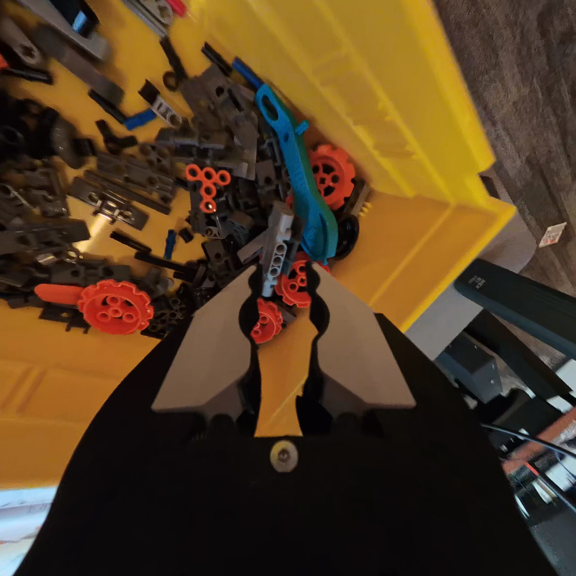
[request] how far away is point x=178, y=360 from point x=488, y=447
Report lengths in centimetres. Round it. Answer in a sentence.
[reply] Measured in 3D, the distance from point x=488, y=447 to point x=178, y=360 is 8 cm.
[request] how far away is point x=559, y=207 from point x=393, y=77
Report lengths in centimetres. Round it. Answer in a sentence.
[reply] Measured in 3D, the distance from point x=393, y=77 to point x=559, y=207 is 215 cm.
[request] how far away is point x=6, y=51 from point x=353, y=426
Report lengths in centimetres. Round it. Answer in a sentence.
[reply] Measured in 3D, the distance from point x=353, y=426 to point x=6, y=51 is 19 cm.
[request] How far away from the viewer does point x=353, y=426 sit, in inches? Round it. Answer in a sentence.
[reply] Point x=353, y=426 is at a depth of 2 in.
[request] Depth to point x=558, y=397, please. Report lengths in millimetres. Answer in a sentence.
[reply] The z-distance from the camera to point x=558, y=397 is 1044 mm.
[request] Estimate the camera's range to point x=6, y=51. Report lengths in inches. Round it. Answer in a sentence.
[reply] Relative to the camera, point x=6, y=51 sits at a depth of 4 in.
